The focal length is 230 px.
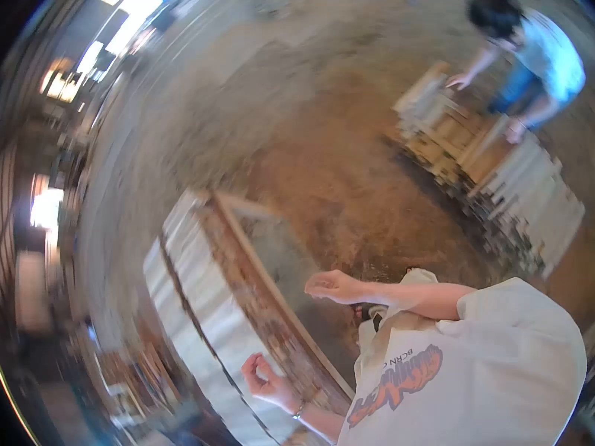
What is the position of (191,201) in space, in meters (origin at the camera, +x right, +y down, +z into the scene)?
(-0.429, -0.088, 0.851)

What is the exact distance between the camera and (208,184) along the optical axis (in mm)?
2063

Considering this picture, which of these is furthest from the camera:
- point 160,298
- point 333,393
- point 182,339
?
point 160,298

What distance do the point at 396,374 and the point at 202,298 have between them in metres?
0.71

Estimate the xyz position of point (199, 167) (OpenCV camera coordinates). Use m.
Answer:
(-1.003, -0.569, 2.126)

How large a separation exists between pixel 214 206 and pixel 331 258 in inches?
31.80

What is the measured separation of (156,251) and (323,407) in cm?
99.5

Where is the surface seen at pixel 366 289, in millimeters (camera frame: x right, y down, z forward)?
(140, 136, 442)

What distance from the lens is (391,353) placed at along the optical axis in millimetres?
323

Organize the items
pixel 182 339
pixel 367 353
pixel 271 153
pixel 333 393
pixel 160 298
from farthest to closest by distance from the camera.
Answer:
pixel 271 153, pixel 160 298, pixel 182 339, pixel 333 393, pixel 367 353

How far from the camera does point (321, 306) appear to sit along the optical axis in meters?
1.43

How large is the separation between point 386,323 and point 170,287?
2.879 feet

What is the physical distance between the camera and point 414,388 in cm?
19.4

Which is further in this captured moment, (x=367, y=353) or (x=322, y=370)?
(x=322, y=370)

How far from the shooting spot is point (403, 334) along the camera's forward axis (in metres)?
0.35

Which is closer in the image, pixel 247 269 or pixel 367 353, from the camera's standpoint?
pixel 367 353

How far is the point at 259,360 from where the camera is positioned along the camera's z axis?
0.37m

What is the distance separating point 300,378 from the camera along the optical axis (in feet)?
2.08

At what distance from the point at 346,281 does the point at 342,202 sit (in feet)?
3.51

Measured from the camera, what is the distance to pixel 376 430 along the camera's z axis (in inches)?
6.67

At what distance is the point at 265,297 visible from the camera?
31.23 inches

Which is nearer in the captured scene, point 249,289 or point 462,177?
point 249,289

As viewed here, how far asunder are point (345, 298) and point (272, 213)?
1319mm
